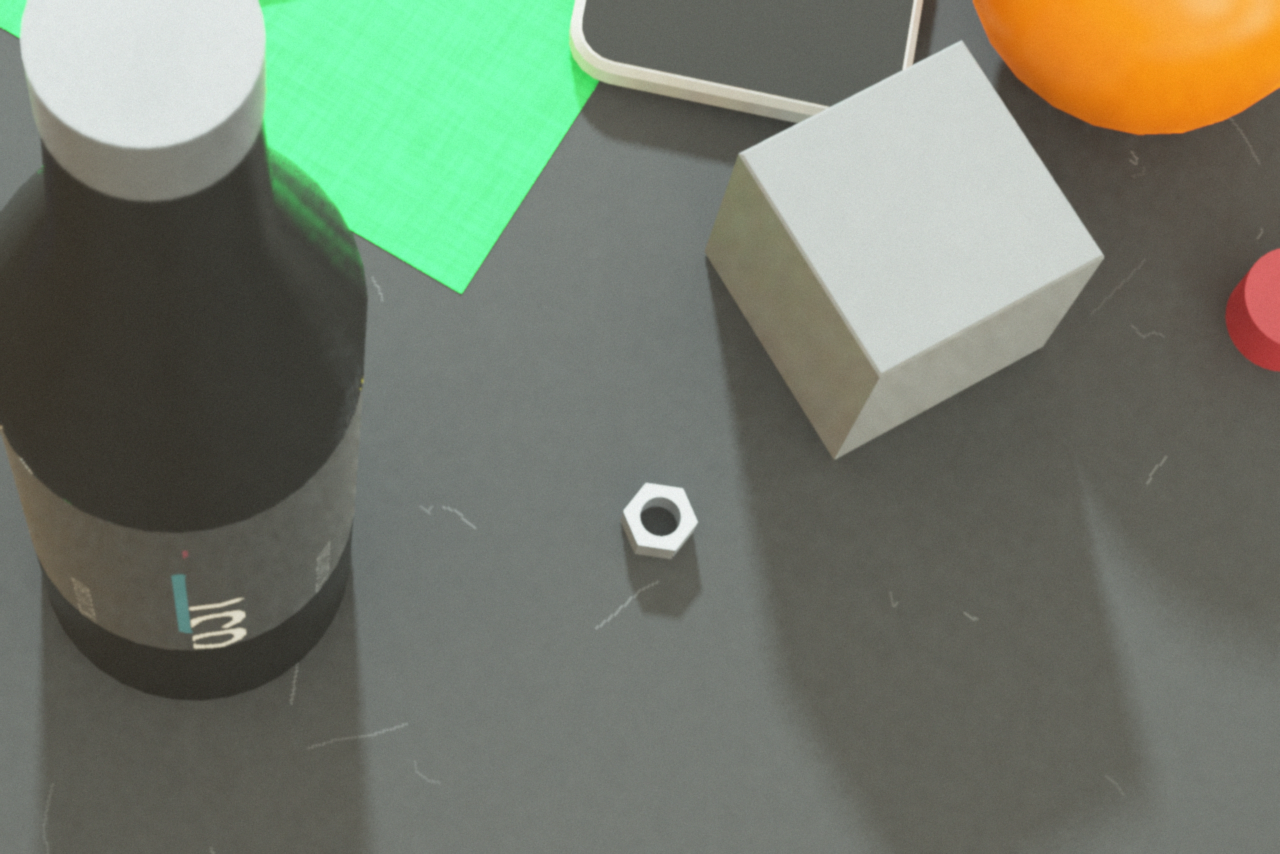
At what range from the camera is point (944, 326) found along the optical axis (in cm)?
56.9

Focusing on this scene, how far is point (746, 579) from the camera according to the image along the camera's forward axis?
603mm

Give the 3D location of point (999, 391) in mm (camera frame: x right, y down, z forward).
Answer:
(74, -7, 621)

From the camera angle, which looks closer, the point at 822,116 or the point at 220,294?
the point at 220,294

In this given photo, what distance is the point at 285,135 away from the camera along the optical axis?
622 mm

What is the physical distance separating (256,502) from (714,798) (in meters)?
0.151

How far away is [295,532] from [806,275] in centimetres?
12.4

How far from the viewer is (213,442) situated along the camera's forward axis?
1.463 ft

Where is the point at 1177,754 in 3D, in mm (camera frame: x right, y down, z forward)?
(107, 65, 601)

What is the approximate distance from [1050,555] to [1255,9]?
11.6 centimetres

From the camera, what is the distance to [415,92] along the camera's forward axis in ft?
2.060

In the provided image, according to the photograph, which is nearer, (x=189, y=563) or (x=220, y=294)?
(x=220, y=294)

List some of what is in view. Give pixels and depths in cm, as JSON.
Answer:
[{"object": "block", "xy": [898, 248], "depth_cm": 57.3}]

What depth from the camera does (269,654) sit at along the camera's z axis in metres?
0.565

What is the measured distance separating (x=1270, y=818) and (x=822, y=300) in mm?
139

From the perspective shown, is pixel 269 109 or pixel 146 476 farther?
pixel 269 109

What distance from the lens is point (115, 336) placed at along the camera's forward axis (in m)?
0.426

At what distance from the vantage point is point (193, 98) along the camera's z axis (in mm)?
372
